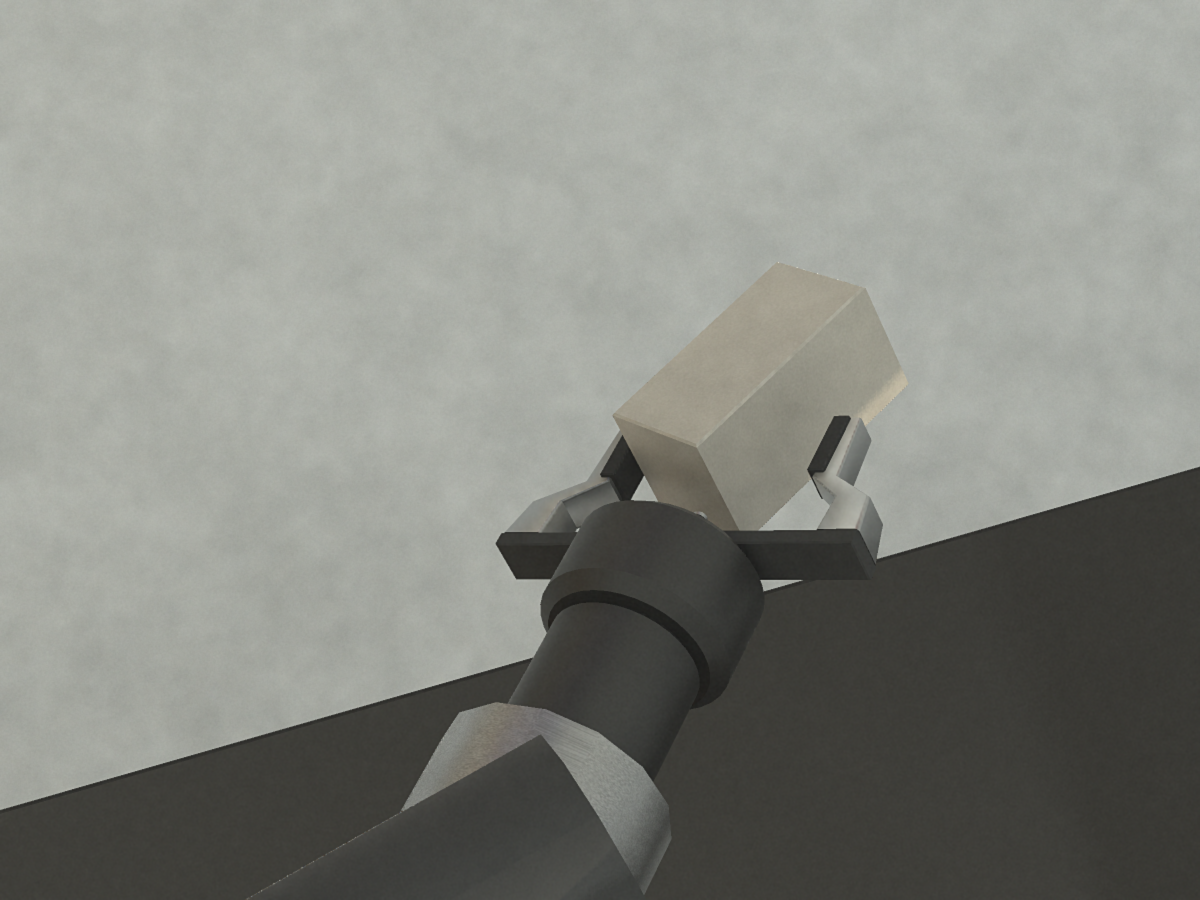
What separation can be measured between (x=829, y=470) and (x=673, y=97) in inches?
36.90

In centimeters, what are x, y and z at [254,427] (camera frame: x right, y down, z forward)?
(-21.2, -1.4, 174.7)

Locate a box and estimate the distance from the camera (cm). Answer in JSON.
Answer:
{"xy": [760, 396], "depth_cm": 93.1}

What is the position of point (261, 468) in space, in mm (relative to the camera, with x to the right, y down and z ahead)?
(-206, 11, 1739)

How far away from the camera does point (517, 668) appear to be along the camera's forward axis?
105.9 centimetres

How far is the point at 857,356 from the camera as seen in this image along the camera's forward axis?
37.55 inches

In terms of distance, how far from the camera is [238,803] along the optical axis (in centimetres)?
104.4

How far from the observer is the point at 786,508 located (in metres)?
1.73

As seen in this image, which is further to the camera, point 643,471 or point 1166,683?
point 1166,683

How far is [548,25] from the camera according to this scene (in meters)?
1.83

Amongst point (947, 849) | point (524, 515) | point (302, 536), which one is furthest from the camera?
point (302, 536)

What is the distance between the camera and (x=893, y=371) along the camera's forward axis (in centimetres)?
96.6

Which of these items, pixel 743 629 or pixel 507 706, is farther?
pixel 743 629

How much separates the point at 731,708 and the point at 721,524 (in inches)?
5.02

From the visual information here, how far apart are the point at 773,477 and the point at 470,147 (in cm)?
89.7

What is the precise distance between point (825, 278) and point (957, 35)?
90.6cm

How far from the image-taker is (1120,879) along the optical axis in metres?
1.03

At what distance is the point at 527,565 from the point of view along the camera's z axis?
948 millimetres
